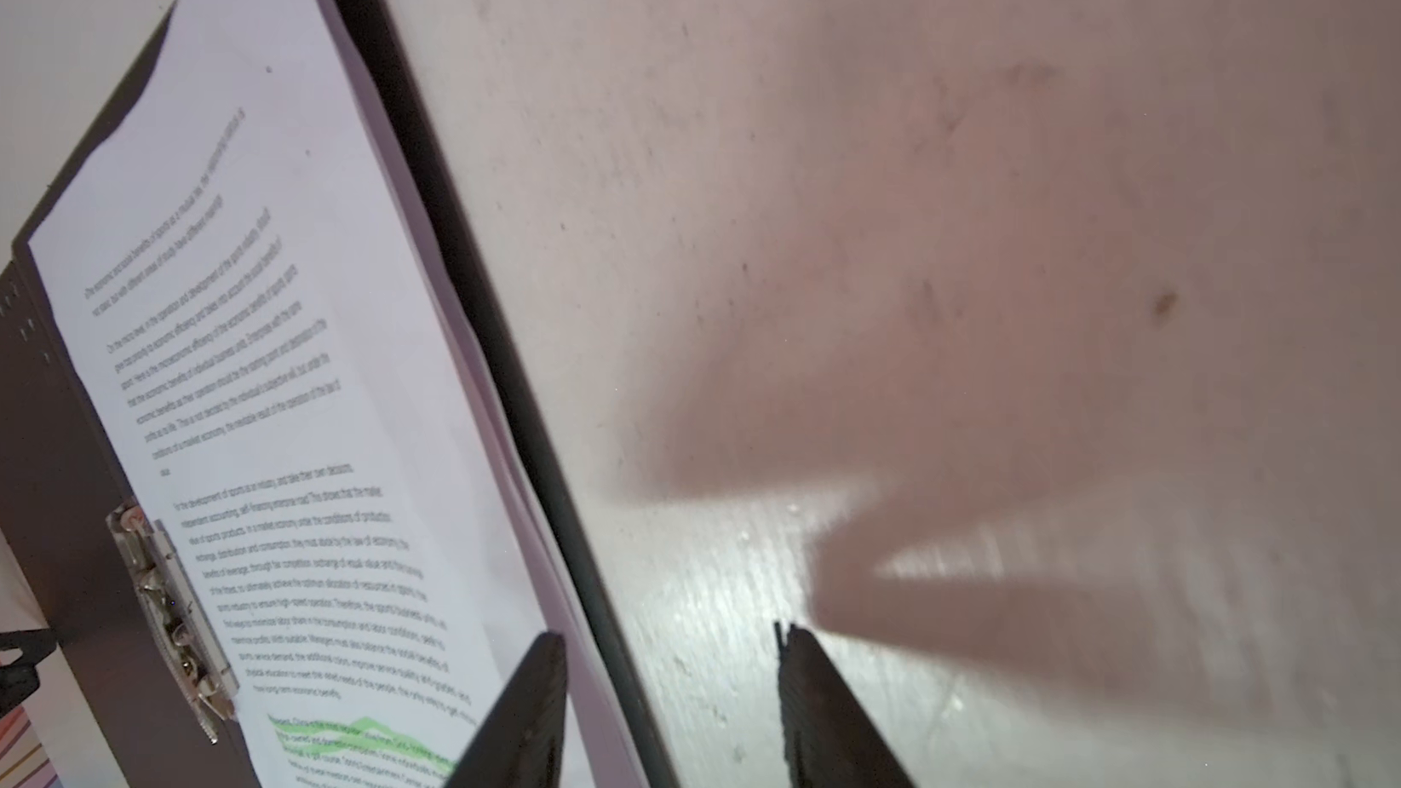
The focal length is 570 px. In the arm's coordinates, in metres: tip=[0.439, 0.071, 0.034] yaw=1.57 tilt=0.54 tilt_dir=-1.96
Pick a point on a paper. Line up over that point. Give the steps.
Paper: pixel (266, 357)
Where the gripper would land: (713, 581)
Offset right in the picture: about -0.138 m
Offset up in the picture: about 0.025 m
Picture right, in the arm's axes = (cos(yaw), sin(yaw)) = (cos(1.57), sin(1.57)) = (0.001, 1.000)
Picture up, in the arm's axes = (-sin(yaw), cos(yaw)) = (-1.000, 0.001)
Move = offset right * picture right + offset up * picture up = -0.138 * (0.001, 1.000) + 0.025 * (-1.000, 0.001) = (-0.025, -0.138) m
Goal = tip + move = (0.439, 0.071) + (-0.025, -0.138) = (0.414, -0.067) m
Distance to move = sqrt((-0.025)^2 + (-0.138)^2) = 0.140 m
Lined up before the move (within 0.02 m)? 0.140 >= 0.02, so no
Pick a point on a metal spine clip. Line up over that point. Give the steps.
Metal spine clip: pixel (170, 606)
Where the gripper would land: (713, 581)
Offset right in the picture: about -0.266 m
Offset up in the picture: about -0.106 m
Picture right, in the arm's axes = (cos(yaw), sin(yaw)) = (cos(1.57), sin(1.57)) = (0.001, 1.000)
Picture up, in the arm's axes = (-sin(yaw), cos(yaw)) = (-1.000, 0.001)
Move = offset right * picture right + offset up * picture up = -0.266 * (0.001, 1.000) + (-0.106) * (-1.000, 0.001) = (0.106, -0.266) m
Goal = tip + move = (0.439, 0.071) + (0.106, -0.266) = (0.545, -0.195) m
Distance to move = sqrt(0.106^2 + (-0.266)^2) = 0.286 m
Lined up before the move (within 0.02 m)? 0.286 >= 0.02, so no
